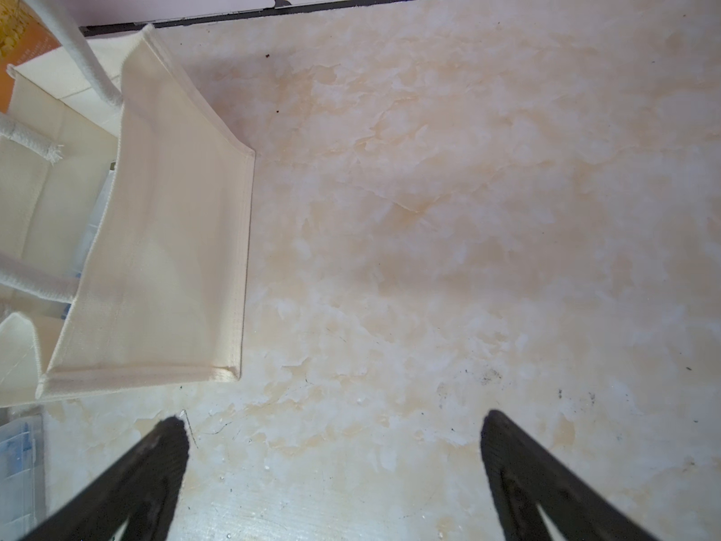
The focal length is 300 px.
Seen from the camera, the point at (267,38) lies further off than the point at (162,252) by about 0.193 metres.
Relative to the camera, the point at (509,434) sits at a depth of 0.087 metres.
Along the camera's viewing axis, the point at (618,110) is 0.331 metres out.
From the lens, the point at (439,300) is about 0.295 metres away.
